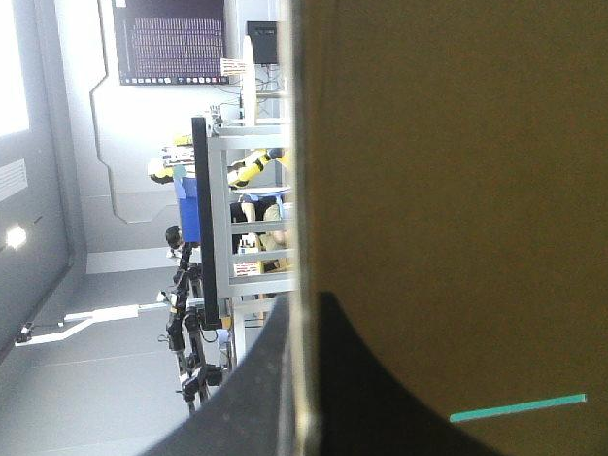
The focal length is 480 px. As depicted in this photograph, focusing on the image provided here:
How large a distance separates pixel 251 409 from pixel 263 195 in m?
3.35

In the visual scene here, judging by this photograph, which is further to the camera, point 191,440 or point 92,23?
point 92,23

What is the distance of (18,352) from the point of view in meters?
3.35

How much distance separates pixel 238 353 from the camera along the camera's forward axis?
188.3 centimetres

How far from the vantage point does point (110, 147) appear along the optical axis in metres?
3.98

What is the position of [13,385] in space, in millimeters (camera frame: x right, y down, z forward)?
(-1831, 989, 3105)

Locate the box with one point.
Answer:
(462,189)

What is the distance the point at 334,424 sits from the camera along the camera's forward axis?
68mm

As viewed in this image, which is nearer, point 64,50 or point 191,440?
point 191,440

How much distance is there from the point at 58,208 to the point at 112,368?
155.2 centimetres

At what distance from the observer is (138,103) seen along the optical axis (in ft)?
12.86

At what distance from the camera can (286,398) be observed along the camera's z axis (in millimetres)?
76

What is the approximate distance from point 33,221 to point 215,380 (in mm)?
2555

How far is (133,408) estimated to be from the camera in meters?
2.99

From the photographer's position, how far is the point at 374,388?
7.7cm

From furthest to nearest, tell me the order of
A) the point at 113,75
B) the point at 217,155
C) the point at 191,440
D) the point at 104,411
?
the point at 113,75, the point at 104,411, the point at 217,155, the point at 191,440

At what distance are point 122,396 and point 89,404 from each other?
189 mm

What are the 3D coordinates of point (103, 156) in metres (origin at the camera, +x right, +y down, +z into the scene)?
(-1.671, -0.602, 3.996)
